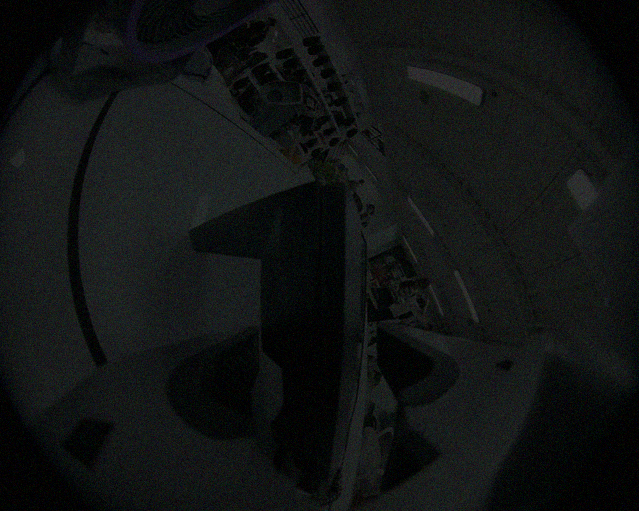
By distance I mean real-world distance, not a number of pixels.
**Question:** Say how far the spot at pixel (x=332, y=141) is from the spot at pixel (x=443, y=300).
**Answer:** Roughly 18.6 ft in a straight line.

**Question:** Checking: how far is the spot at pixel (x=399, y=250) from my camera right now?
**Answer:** I'd say 16.9 ft.

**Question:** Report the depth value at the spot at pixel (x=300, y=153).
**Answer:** 9.1 ft from the camera.

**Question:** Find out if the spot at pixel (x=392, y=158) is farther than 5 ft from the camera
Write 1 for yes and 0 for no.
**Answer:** 1

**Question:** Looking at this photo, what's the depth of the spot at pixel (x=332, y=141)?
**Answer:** 8.5 ft from the camera.

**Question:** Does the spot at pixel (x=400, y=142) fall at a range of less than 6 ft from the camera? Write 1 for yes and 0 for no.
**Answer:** 0

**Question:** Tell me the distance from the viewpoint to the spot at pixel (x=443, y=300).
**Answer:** 13.5 ft from the camera.

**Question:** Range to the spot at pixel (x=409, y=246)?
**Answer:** I'd estimate 16.7 ft.

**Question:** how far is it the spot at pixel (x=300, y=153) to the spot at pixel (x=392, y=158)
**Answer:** Around 8.6 ft.

